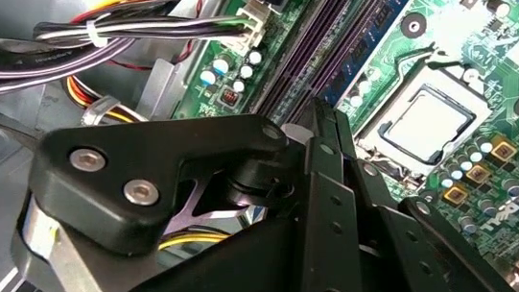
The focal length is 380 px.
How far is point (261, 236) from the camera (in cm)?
8.3
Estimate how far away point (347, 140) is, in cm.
14.8
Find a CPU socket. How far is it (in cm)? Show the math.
Location: (433, 112)
Opposite edges: (390, 159), (461, 80)
Size in the image = sqrt((461 - 390)**2 + (159 - 80)**2) = 106 px
True size ~ 5.6 cm
Distance = focal length * true size / size in the image = 380 * 5.6 / 106 = 20.1 cm
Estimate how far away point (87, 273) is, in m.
0.07
